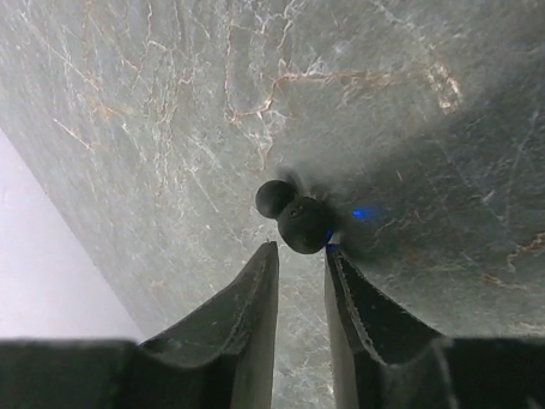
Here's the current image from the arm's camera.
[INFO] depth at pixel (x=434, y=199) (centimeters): 10.4
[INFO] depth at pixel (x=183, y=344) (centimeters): 7.5
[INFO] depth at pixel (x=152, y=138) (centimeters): 22.2
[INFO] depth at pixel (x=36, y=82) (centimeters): 34.3
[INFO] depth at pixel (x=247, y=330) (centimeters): 8.2
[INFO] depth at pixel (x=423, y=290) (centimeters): 12.6
